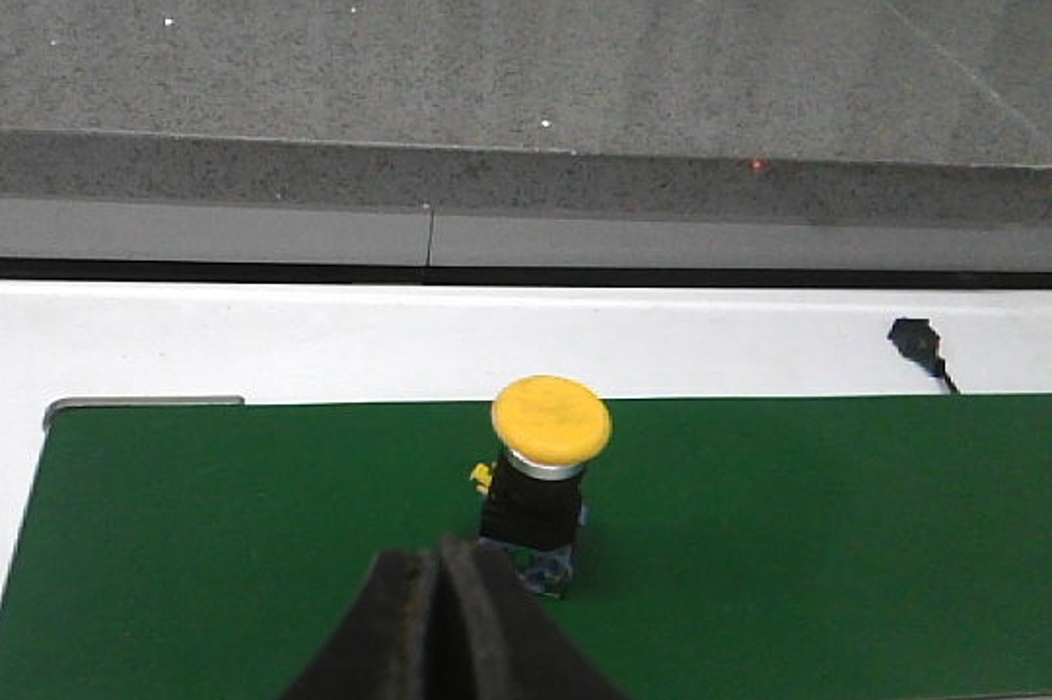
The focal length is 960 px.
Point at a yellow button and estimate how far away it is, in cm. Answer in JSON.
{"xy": [549, 419], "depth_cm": 30.6}
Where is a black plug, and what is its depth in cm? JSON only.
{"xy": [911, 335], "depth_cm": 58.2}
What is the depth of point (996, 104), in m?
0.630
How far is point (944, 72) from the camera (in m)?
0.662
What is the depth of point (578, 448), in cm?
29.9
